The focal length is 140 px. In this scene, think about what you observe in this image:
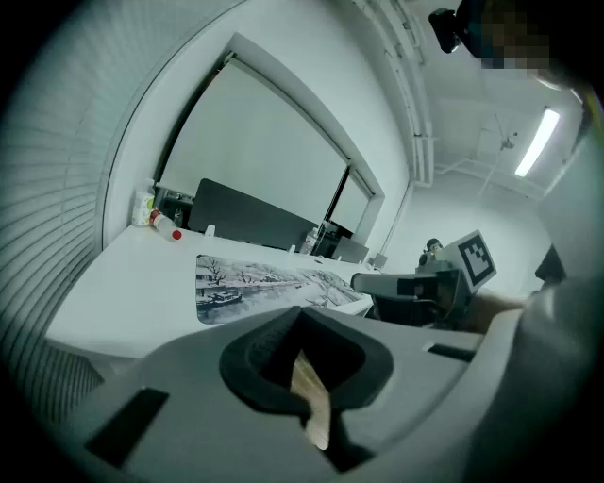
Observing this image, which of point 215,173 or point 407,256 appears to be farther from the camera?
point 407,256

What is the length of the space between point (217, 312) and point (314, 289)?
0.410 m

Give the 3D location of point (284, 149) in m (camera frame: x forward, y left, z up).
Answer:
(0.853, 0.108, 0.602)

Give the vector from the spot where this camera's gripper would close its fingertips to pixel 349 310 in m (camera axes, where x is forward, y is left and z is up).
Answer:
(0.412, -0.188, -0.233)

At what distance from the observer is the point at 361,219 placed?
200.4 centimetres

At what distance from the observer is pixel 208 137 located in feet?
1.837

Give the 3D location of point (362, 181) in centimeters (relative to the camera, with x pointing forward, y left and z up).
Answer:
(163.3, -77.8, 73.2)

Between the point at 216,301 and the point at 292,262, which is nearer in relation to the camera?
the point at 216,301

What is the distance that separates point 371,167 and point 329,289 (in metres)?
1.353

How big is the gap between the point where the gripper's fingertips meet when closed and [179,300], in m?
0.306

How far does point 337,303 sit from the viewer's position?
545mm

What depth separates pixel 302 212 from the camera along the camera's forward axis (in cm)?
116.5

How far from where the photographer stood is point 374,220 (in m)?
1.894

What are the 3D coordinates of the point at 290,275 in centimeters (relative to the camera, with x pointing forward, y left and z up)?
(62.3, 4.7, -16.2)

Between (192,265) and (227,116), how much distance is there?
2.515ft

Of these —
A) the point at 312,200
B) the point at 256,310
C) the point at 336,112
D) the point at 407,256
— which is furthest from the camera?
the point at 407,256

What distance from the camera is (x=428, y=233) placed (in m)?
2.333

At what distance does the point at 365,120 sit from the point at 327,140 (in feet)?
1.536

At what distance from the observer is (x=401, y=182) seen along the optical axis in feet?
7.148

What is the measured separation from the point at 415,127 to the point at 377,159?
40.27 inches

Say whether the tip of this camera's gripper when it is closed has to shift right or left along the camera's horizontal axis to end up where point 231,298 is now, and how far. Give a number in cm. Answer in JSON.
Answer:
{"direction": "left", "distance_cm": 18.5}

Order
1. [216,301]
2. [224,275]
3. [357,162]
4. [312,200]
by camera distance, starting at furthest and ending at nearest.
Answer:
[357,162] > [312,200] > [224,275] > [216,301]

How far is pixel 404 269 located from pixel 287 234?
112.14 inches

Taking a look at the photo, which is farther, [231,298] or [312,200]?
[312,200]

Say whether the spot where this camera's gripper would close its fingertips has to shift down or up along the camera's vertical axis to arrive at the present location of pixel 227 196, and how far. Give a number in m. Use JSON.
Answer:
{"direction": "up", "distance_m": 0.253}

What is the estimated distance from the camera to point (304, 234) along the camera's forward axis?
3.275ft

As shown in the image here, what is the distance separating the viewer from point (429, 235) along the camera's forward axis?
7.611 feet
